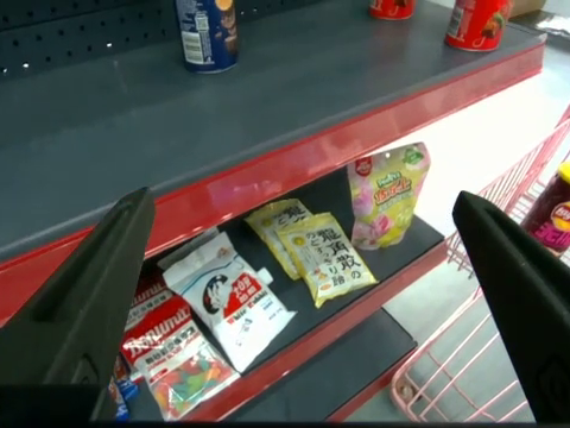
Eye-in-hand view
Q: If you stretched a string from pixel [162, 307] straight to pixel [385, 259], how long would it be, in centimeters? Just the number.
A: 41.5
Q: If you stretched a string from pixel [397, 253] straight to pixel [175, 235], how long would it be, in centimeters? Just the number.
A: 54.6
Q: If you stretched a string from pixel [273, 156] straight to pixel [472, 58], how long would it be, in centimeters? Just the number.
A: 29.6
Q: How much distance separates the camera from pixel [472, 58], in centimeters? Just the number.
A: 46.4
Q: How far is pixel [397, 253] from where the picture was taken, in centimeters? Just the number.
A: 75.5
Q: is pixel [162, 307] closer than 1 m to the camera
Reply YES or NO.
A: YES.
